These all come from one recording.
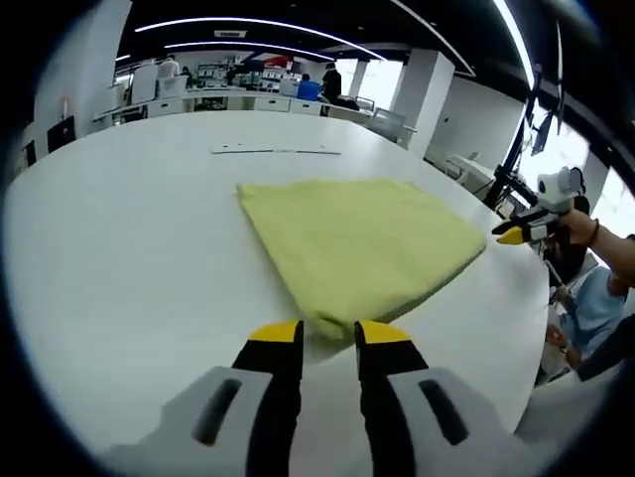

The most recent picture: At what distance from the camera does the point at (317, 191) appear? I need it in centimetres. 28.6cm
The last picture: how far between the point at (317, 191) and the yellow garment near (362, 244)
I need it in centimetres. 11.2cm
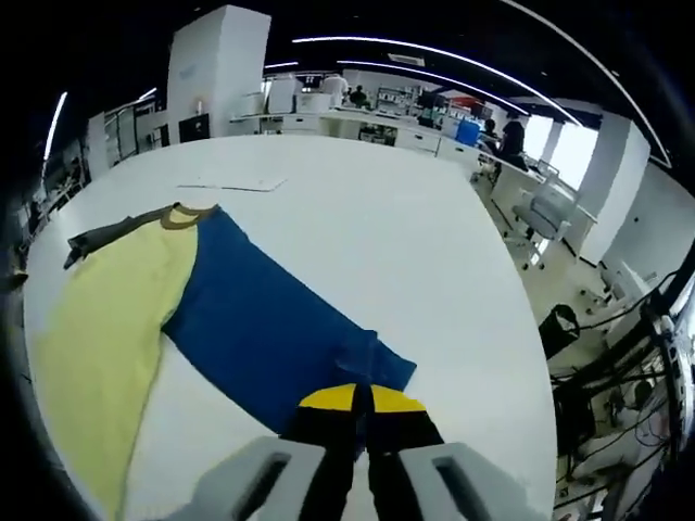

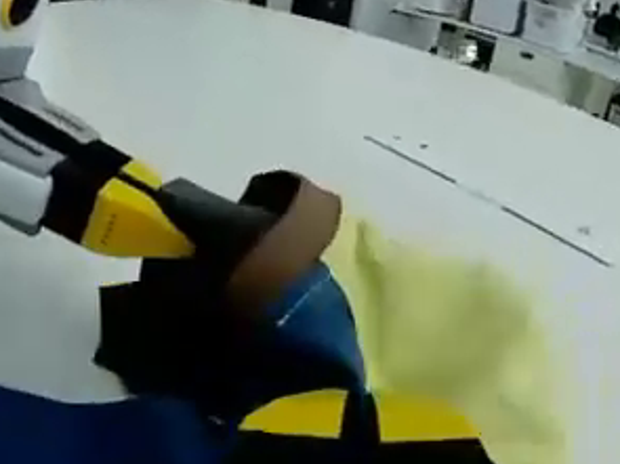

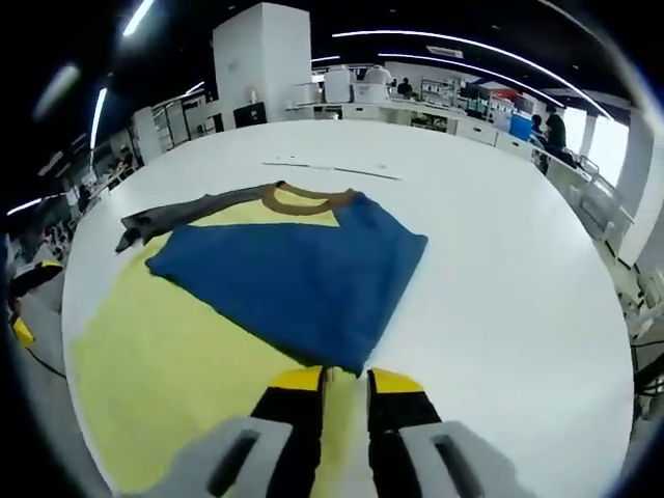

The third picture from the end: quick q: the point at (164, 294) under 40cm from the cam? yes
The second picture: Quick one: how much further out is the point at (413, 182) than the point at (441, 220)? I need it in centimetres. 12.6cm
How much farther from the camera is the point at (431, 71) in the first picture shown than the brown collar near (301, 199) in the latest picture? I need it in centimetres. 260.3cm
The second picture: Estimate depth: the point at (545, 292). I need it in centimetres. 159.0cm
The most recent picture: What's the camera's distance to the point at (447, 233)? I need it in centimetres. 22.4cm
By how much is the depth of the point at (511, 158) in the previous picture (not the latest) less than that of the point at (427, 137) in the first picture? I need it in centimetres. 344.0cm
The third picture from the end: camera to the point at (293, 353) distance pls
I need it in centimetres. 17.8cm
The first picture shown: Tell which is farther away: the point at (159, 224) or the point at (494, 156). the point at (494, 156)
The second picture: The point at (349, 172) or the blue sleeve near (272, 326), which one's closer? the blue sleeve near (272, 326)
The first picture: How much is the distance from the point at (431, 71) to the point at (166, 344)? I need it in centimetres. 489.0cm
